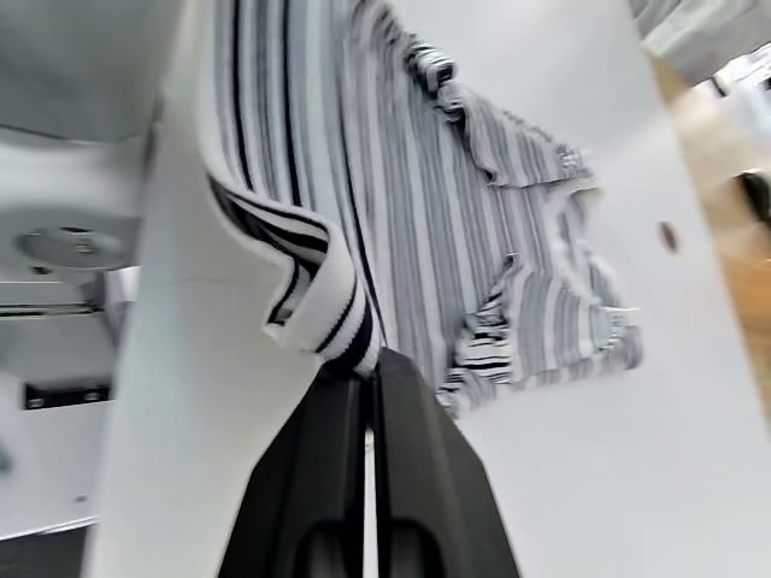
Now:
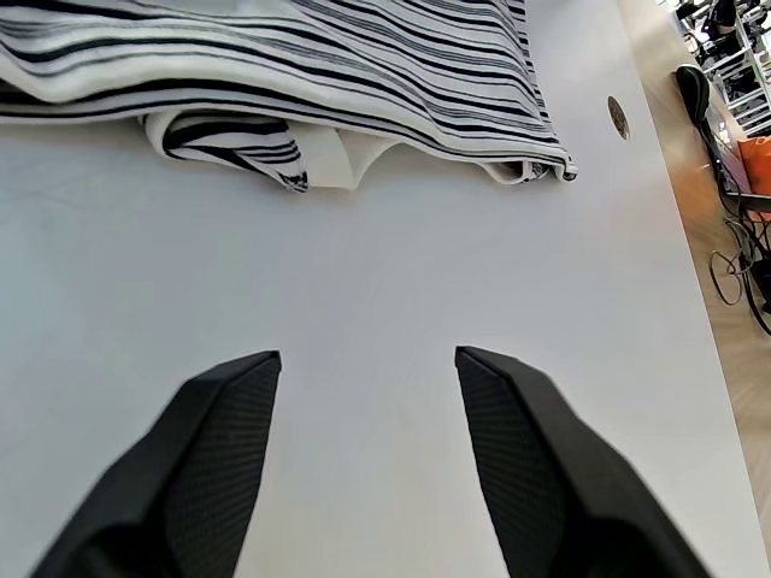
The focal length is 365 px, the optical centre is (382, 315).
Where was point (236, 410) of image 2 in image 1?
on the gripper
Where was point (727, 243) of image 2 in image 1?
out of view
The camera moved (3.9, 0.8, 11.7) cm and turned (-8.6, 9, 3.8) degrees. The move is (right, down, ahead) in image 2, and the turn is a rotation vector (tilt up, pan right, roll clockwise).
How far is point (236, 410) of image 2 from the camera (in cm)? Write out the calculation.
In image 1: it moves with the camera, so can't triangulate
Depth by eye ≈ 7.6 cm
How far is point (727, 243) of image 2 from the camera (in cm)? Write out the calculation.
In image 1: out of view, so can't triangulate
Depth by eye ≈ 55.1 cm
